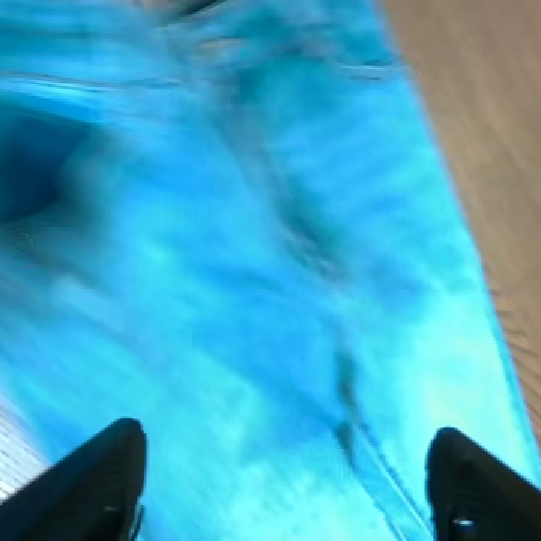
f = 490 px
the blurred denim @ [257, 271] from gripper fingertips - 11 inches.
